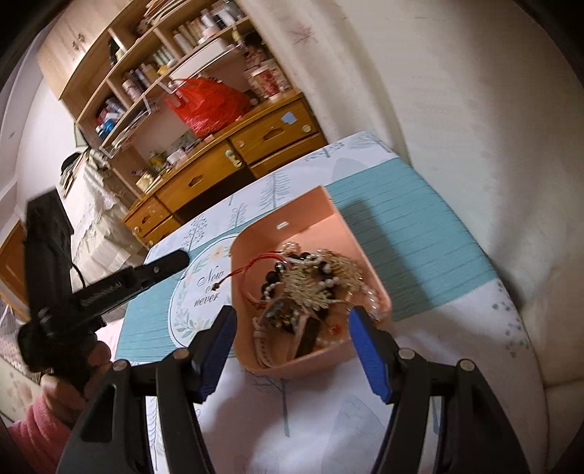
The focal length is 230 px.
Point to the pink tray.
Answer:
(328, 204)

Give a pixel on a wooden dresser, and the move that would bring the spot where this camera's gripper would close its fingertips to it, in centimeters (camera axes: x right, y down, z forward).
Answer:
[226, 168], offset (-28.8, -39.3, 75.8)

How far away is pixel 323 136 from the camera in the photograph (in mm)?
807

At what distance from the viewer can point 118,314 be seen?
1.51 m

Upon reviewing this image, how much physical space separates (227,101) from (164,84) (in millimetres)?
375

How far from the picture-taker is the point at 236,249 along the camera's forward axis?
10.19 inches

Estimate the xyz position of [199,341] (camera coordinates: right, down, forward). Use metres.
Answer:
(-0.040, 0.039, 0.084)

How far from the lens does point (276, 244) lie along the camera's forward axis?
0.952ft

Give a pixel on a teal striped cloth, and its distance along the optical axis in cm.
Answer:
[408, 219], 21.9 cm

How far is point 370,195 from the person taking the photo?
10.58 inches

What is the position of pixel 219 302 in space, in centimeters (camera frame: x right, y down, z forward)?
(-9.9, 6.9, 28.3)

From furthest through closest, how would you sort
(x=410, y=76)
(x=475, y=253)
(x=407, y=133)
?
(x=407, y=133), (x=475, y=253), (x=410, y=76)

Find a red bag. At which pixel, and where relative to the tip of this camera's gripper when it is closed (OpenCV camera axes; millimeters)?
[208, 106], offset (-378, -680, 660)

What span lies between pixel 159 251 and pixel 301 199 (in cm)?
45.2

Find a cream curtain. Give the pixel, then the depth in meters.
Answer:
(456,109), 0.104 meters

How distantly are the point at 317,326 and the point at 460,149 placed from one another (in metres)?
0.19

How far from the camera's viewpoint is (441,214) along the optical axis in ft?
0.66

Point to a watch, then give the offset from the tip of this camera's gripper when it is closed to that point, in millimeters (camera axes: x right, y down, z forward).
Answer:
(308, 335), offset (11, 31, 41)

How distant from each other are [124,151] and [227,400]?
64.41 inches

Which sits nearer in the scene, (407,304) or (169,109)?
(407,304)

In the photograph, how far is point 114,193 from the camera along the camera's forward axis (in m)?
1.06

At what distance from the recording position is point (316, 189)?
249 millimetres

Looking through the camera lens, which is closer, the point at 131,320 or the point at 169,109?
the point at 131,320
